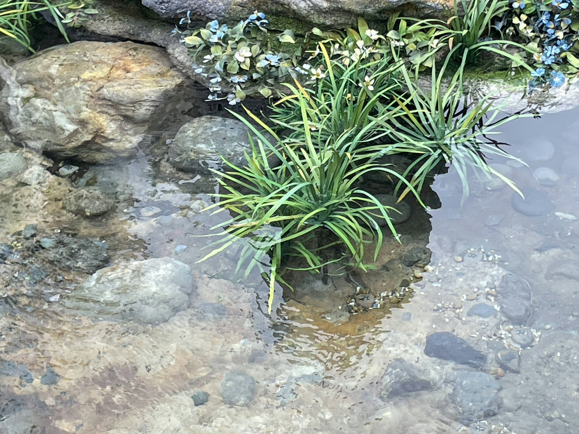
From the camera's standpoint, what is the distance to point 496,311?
253 centimetres

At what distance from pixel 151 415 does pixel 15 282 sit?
1134 mm

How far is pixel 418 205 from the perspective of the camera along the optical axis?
304 cm

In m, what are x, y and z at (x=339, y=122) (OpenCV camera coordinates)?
(0.32, -0.60, 2.97)

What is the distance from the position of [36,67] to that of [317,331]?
9.28 ft

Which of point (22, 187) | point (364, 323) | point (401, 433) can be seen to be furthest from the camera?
point (22, 187)

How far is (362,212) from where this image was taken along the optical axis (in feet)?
8.84

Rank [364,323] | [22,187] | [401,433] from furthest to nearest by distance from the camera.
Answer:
[22,187] > [364,323] > [401,433]

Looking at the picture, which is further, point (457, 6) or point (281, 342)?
point (457, 6)

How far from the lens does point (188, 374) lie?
229cm

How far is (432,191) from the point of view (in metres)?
3.07

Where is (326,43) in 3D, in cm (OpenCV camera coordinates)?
(27, -126, 338)

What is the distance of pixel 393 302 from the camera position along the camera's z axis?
8.64 ft

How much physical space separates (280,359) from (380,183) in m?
1.36

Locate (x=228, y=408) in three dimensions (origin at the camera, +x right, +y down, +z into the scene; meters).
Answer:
(-0.28, 0.89, 2.17)

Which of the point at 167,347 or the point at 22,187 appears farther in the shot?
the point at 22,187

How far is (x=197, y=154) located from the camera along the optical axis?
3232mm

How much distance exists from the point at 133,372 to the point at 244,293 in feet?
2.32

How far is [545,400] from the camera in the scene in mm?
2186

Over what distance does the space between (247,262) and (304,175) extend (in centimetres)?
60

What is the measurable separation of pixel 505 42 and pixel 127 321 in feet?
9.43

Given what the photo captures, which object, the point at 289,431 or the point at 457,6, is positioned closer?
the point at 289,431

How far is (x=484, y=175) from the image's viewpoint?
10.0 feet
